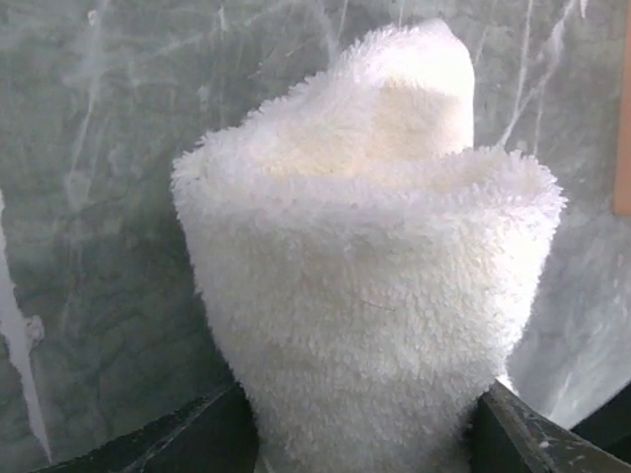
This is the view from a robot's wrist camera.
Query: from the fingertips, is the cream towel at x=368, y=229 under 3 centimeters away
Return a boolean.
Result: false
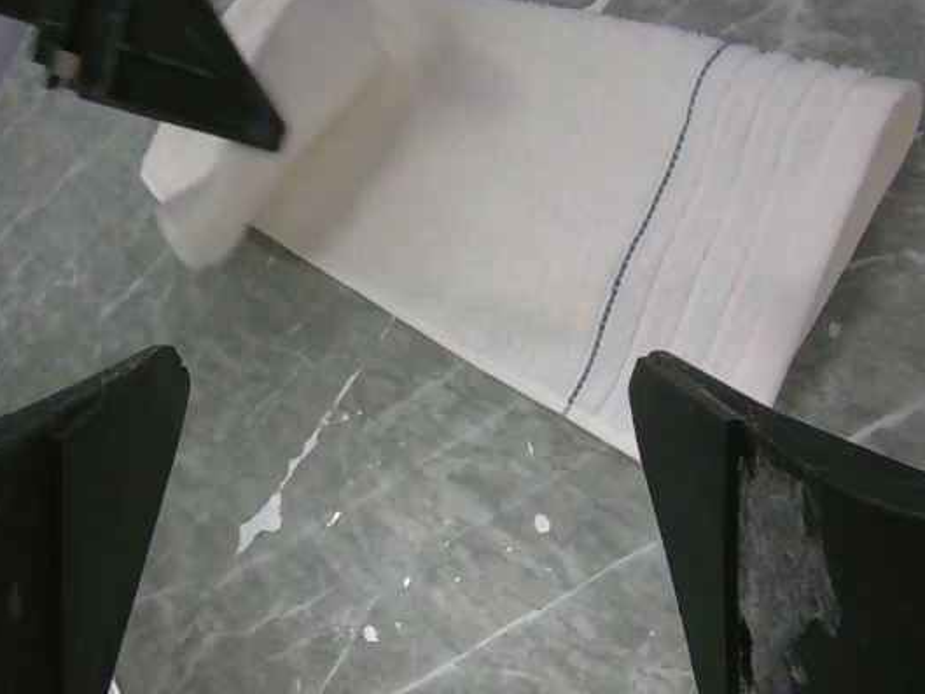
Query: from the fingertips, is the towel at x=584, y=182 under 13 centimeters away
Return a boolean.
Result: false
